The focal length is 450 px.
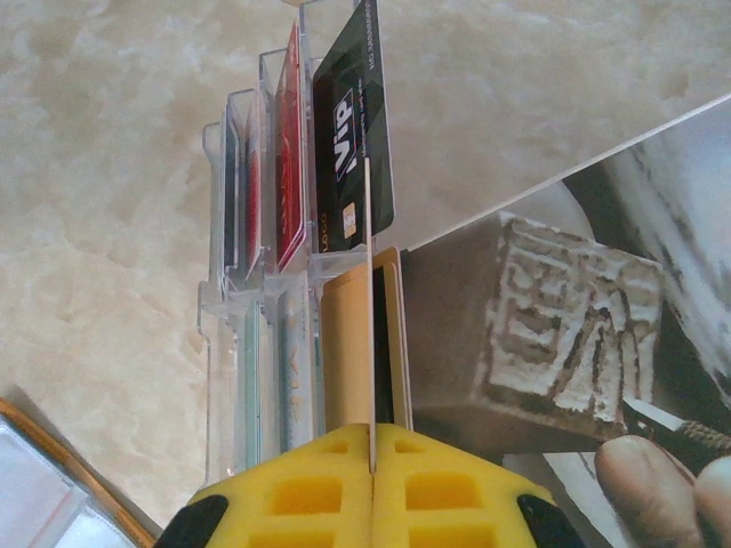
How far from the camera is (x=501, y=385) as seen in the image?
0.594 feet

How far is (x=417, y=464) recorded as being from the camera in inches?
2.87

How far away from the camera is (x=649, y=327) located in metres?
0.18

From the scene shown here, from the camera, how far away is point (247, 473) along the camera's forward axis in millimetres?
70

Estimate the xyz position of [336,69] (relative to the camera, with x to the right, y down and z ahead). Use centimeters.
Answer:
(-1.1, -7.8, 16.7)

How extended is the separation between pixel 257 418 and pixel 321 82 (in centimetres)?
13.3

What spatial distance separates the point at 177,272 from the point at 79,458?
0.374 ft

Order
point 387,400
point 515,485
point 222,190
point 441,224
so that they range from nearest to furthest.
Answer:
point 515,485 < point 387,400 < point 222,190 < point 441,224

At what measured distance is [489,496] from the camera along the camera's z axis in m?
0.06

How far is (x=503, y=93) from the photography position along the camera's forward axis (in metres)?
0.25

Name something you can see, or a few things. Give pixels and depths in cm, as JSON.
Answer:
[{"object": "brochure", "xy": [548, 308], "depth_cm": 18.5}]

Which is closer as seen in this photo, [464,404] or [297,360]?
[297,360]

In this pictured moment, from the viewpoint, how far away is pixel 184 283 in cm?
25.6

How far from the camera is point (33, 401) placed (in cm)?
25.5

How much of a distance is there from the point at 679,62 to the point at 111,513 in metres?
0.38

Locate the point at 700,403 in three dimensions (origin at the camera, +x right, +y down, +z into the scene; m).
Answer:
(0.127, 0.047, 0.168)

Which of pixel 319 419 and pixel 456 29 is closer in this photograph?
pixel 319 419

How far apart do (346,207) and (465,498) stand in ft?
0.34
